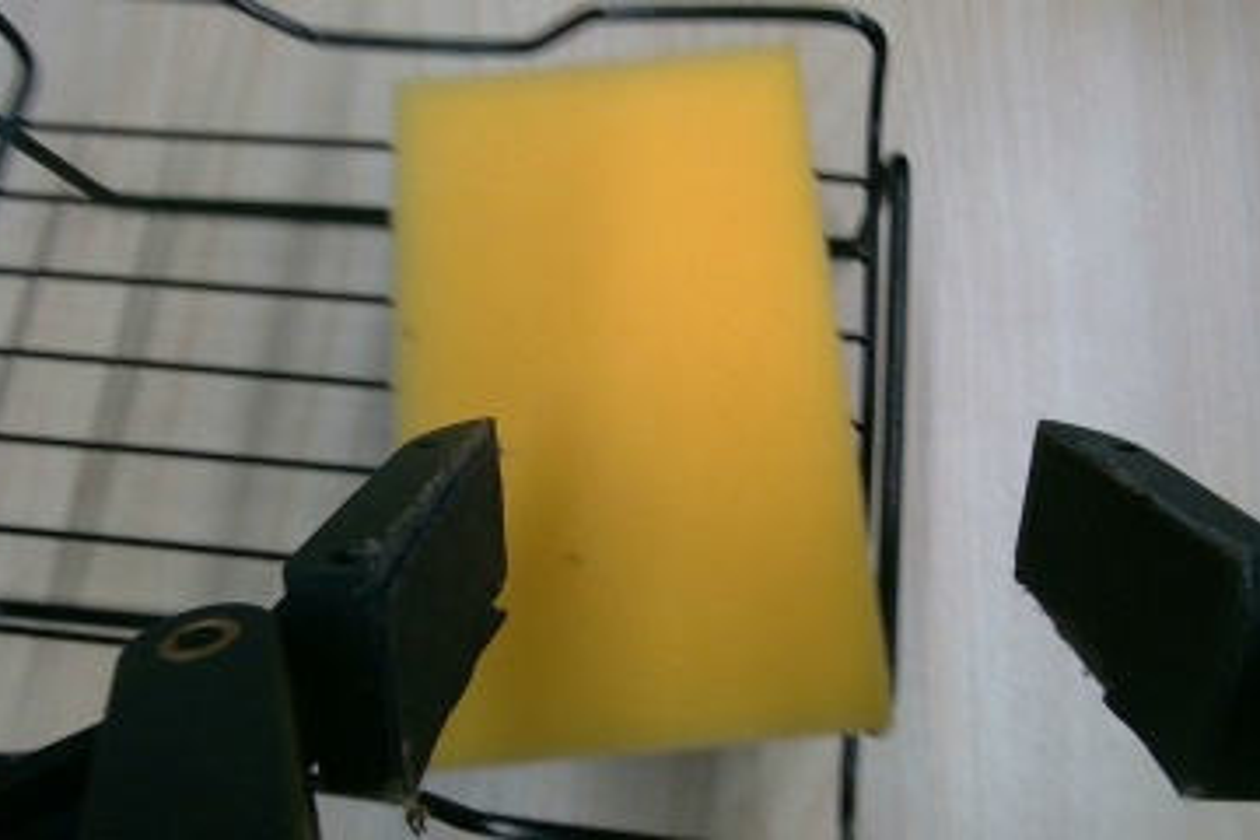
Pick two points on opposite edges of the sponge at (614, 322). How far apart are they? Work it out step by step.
Actual size ≈ 11.6 cm
Opposite edges: (583, 68), (667, 745)
Apparent size = √((667 − 583)² + (745 − 68)²) = 682 px
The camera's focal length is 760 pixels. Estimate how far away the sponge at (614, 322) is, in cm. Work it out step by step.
Distance = focal length × actual size / apparent size = 760 × 11.6 / 682 = 12.9 cm
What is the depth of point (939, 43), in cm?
20.5
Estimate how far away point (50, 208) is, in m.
0.197
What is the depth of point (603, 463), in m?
0.123
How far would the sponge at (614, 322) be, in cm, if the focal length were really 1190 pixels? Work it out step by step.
Distance = focal length × actual size / apparent size = 1190 × 11.6 / 682 = 20.2 cm
